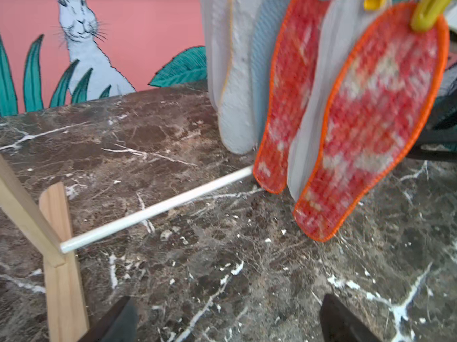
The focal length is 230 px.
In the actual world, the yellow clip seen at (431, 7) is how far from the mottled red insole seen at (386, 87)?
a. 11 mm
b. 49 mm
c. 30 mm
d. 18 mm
b. 49 mm
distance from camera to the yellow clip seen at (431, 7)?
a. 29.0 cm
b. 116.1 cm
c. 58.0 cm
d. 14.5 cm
d. 14.5 cm
